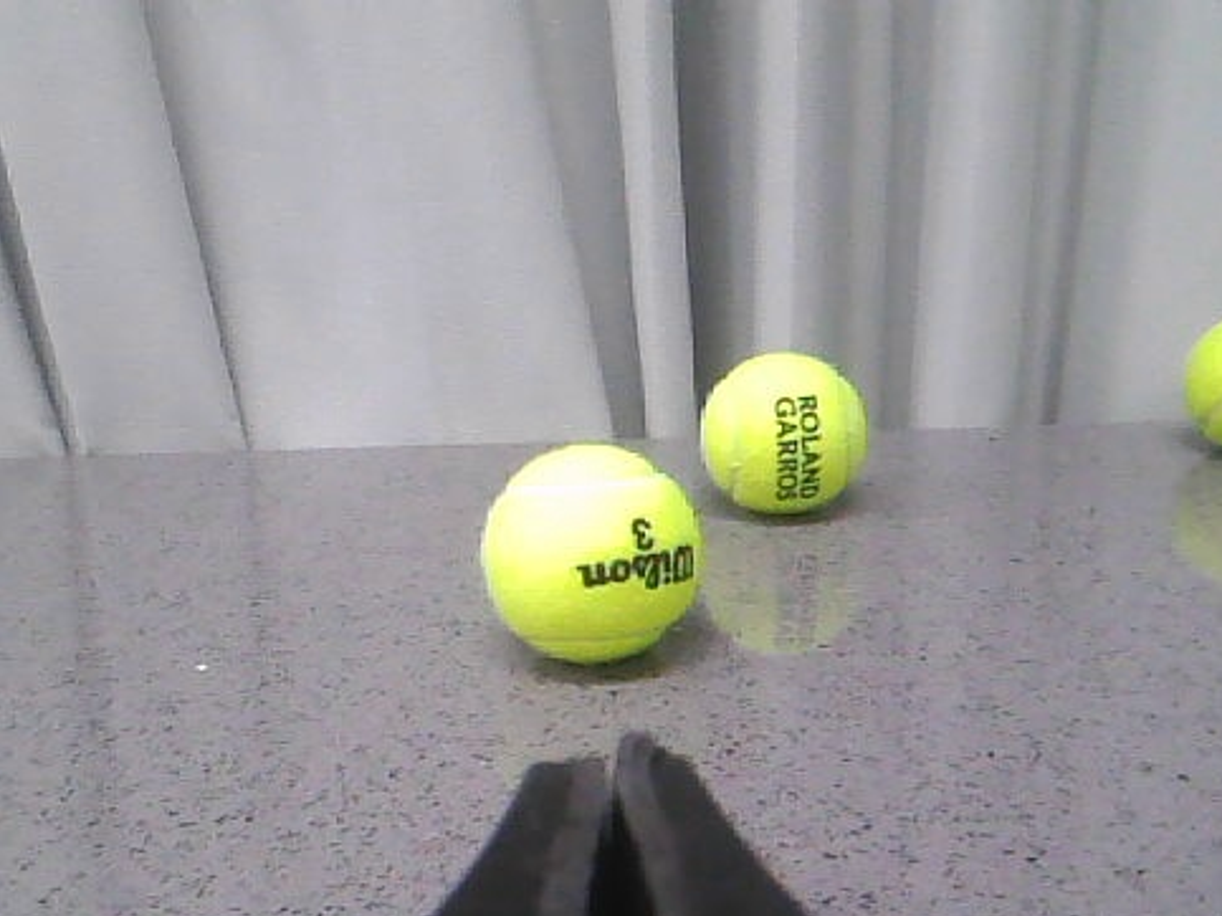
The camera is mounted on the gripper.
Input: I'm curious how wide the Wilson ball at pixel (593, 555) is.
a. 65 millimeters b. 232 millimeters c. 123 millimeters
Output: a. 65 millimeters
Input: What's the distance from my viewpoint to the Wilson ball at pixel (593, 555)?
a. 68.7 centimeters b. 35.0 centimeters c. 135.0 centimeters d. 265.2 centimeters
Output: b. 35.0 centimeters
